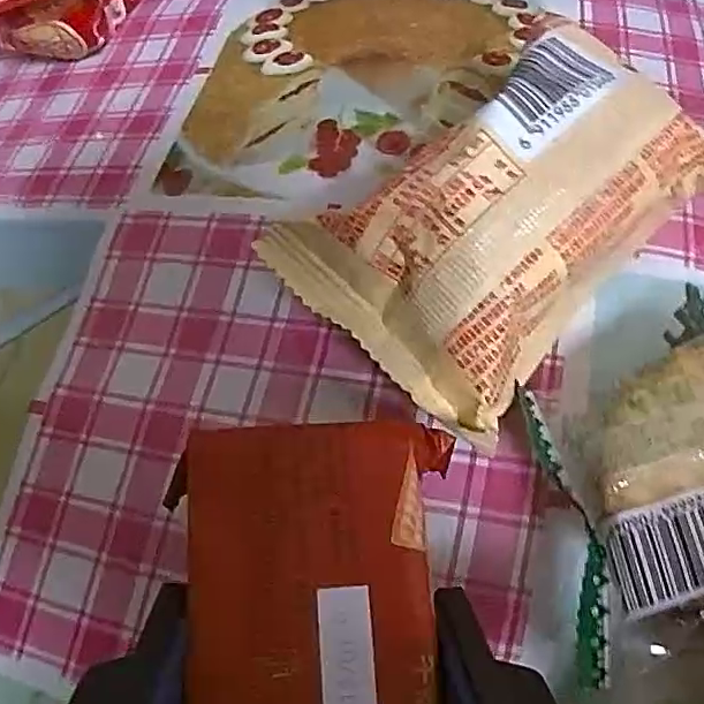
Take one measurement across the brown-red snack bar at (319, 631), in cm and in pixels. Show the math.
Actual span ≈ 3.8 cm
Edge pixels: (188, 635), (434, 628)
Apparent span = sqrt((434 - 188)^2 + (635 - 628)^2) = 246 px
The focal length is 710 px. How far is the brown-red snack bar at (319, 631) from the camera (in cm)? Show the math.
Depth = focal length * actual span / apparent span = 710 * 3.8 / 246 = 11.0 cm
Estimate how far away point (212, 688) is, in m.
0.103
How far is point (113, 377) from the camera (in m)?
0.172
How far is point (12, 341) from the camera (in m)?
0.185
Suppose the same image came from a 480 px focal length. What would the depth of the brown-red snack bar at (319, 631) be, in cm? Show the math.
Depth = focal length * actual span / apparent span = 480 * 3.8 / 246 = 7.4 cm
